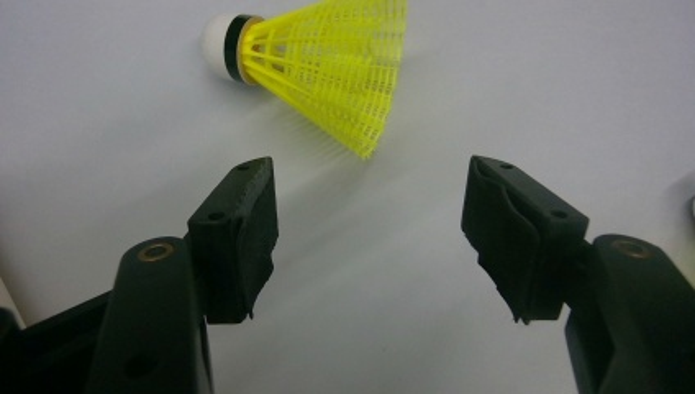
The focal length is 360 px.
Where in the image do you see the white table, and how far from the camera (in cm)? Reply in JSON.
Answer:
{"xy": [531, 74], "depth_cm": 17.9}

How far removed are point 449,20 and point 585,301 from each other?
155mm

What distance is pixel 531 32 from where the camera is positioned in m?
0.183

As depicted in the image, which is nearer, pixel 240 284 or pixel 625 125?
pixel 240 284

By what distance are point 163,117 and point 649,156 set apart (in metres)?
0.237

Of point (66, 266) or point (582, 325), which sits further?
point (66, 266)

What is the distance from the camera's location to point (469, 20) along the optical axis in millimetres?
180

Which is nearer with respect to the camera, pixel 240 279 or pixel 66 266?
pixel 240 279

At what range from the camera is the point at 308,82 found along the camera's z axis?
5.10 inches

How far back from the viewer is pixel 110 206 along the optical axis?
0.149m

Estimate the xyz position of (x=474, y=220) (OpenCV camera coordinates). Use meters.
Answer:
(0.036, 0.007, 0.101)

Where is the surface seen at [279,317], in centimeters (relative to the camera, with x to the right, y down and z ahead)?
(-2.9, 5.1, 15.0)

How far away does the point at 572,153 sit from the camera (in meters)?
0.175

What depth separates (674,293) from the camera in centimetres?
6.1

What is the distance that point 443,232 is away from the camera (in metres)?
0.162

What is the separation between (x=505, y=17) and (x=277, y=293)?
17.7cm

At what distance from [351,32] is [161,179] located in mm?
100

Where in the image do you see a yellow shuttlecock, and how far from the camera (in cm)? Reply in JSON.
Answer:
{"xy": [320, 63], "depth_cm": 12.8}

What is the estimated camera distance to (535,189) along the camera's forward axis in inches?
3.38
